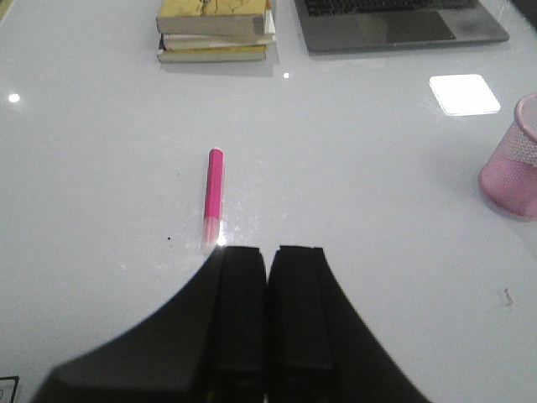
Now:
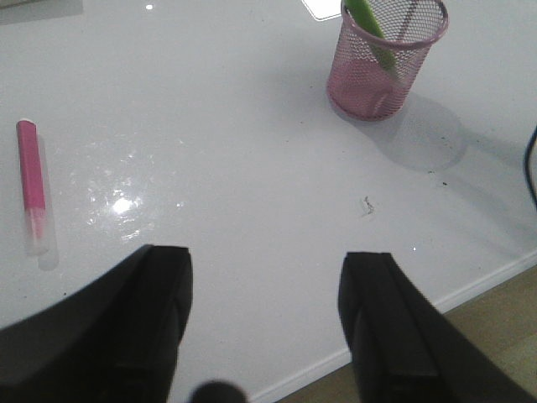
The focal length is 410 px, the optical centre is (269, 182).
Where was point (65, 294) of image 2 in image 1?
hidden
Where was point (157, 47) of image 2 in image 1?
[326, 113]
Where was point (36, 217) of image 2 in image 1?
[212, 225]
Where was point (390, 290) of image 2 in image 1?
on the gripper
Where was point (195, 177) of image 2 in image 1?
[342, 227]
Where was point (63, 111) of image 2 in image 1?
[244, 148]
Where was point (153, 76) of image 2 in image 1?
[319, 136]
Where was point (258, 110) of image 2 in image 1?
[407, 183]
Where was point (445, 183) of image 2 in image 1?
out of view
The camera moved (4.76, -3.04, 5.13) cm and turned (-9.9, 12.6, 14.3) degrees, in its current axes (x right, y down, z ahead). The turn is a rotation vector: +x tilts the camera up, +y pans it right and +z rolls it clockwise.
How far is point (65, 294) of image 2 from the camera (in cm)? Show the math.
Same point in image 1: hidden, so can't triangulate
Estimated depth ≈ 31.5 cm
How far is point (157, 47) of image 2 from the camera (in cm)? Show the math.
Same point in image 1: (326, 113)
Lens distortion: small
Corrected for the turn = (326, 113) rotated by (9.9, -12.6, -14.3) degrees = (208, 37)
Shift in x = 208 − 157 = 51 px
Pixels from centre = 208 − 269 = -61 px
Depth = (focal length × move right − pixels from centre × move ahead) ÷ shift = (410 × 4.76 − (-61) × 5.13) ÷ 51 = (1951.6 − (-312.93)) ÷ 51 = 2264.53 ÷ 51 = 44.4 cm
